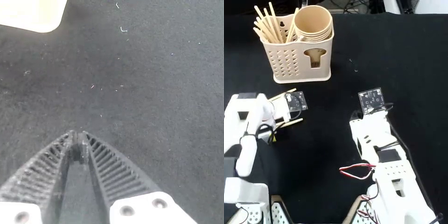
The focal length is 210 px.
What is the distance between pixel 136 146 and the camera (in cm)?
17.3

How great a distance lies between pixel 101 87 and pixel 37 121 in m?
0.062

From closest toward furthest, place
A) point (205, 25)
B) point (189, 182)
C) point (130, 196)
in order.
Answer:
1. point (130, 196)
2. point (189, 182)
3. point (205, 25)

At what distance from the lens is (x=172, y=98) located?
193 mm

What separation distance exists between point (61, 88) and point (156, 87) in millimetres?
85

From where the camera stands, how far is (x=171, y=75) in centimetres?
20.3

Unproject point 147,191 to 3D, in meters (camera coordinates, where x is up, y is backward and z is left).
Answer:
(-0.033, -0.089, -0.014)

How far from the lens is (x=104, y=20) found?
218mm

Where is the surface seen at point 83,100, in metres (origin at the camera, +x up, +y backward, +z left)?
(0.010, -0.181, 0.025)

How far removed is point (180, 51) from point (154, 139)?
0.096 meters

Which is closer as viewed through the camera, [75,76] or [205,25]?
[75,76]

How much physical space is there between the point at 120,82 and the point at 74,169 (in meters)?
0.086

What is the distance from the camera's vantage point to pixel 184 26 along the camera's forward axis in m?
0.228

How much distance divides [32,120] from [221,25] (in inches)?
8.55

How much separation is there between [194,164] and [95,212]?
85 millimetres

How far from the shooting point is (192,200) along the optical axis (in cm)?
16.3

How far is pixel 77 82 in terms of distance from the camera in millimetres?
187

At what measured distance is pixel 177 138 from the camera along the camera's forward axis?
18.0 cm

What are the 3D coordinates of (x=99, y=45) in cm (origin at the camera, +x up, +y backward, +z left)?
(6.5, -20.6, 1.2)

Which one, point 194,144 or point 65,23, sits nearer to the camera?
point 194,144

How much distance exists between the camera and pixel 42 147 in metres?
0.162

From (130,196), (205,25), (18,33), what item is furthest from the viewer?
(205,25)

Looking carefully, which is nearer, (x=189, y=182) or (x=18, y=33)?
(x=189, y=182)
